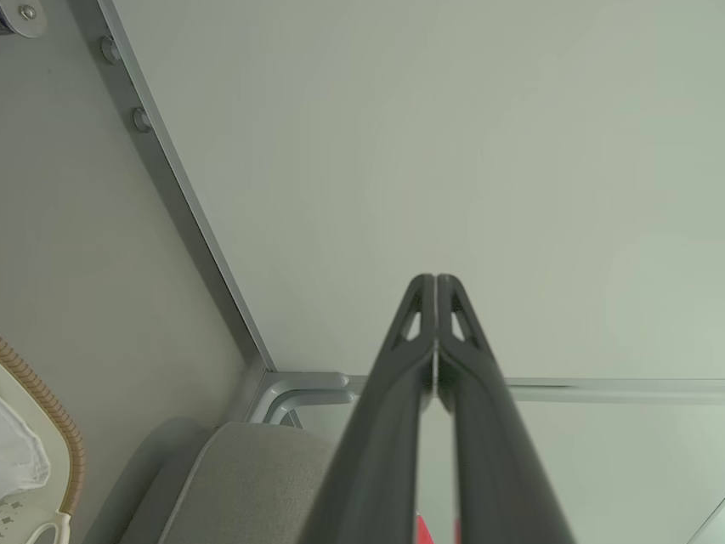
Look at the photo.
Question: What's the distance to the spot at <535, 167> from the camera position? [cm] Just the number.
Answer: 53.8

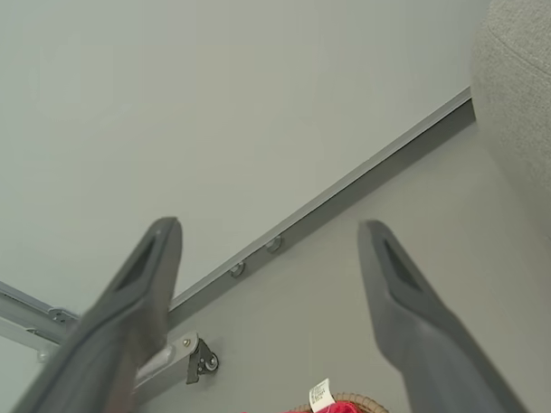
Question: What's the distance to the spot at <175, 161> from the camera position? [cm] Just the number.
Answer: 69.1

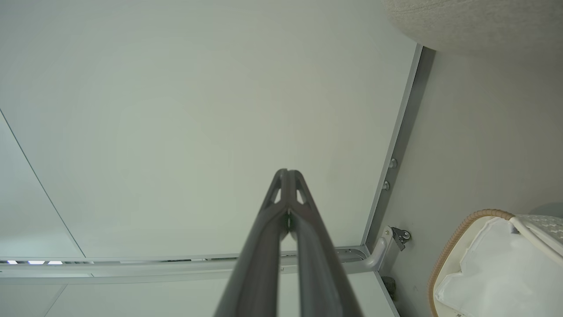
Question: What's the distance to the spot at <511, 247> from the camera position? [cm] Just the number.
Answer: 35.1

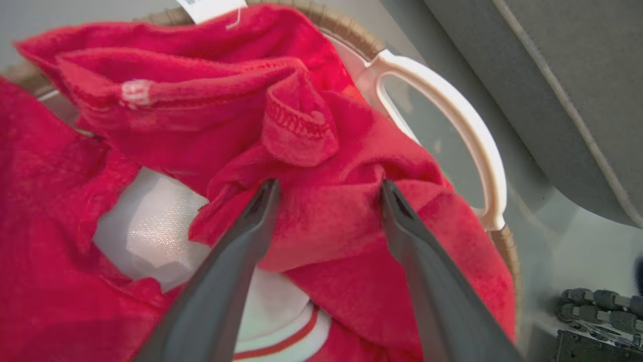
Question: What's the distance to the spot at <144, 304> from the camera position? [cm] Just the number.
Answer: 11.0

